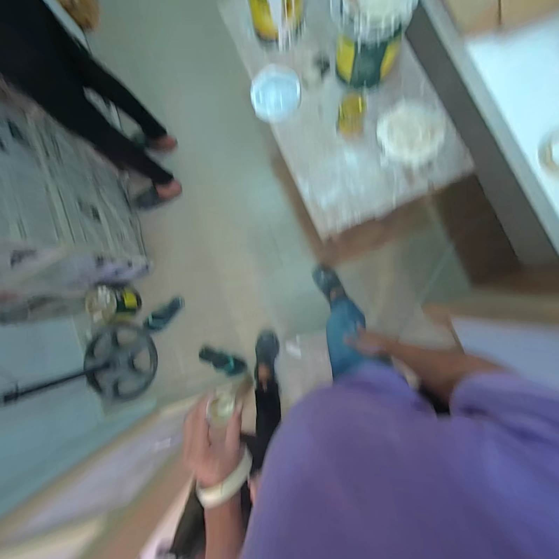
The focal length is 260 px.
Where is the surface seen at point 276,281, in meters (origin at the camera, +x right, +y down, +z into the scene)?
(-0.014, 0.009, 1.399)

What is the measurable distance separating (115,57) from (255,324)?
171.4 cm

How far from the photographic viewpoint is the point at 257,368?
4.302 ft

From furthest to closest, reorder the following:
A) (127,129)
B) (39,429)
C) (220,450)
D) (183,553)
(127,129)
(39,429)
(183,553)
(220,450)

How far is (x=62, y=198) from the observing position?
1005 mm

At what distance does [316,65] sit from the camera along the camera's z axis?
2.535 ft

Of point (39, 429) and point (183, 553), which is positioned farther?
point (39, 429)

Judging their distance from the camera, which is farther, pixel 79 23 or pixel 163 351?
pixel 79 23

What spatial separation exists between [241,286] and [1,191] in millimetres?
976

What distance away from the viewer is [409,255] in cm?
141.5

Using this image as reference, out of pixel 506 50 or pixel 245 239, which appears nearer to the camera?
pixel 506 50

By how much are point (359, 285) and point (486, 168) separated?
78.9cm

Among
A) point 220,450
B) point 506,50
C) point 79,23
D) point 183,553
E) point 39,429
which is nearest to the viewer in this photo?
point 220,450

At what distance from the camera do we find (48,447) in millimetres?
1193

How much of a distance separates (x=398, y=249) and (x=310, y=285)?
552mm

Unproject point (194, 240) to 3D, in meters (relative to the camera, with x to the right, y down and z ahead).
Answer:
(-0.508, -0.234, 1.532)

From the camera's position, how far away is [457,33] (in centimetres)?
60.0

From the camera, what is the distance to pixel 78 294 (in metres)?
1.244

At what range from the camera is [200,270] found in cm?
149.6

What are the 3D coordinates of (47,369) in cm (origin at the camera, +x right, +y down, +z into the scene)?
(-112.7, 43.6, 124.1)

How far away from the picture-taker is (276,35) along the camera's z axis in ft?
2.563

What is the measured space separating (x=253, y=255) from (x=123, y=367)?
93.1 cm

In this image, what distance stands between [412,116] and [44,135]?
54.30 inches
